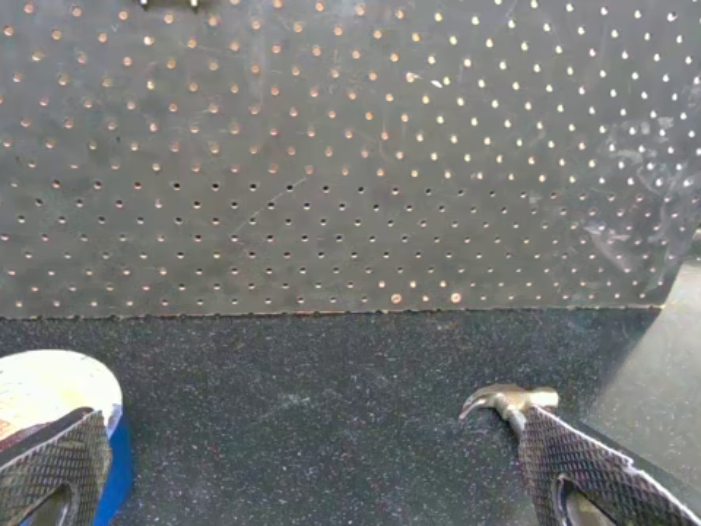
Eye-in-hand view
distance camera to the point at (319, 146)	32.3 cm
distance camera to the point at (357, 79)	31.0 cm
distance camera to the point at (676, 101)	36.0 cm
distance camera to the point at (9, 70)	26.8 cm
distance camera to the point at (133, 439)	26.1 cm
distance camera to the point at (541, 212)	37.8 cm
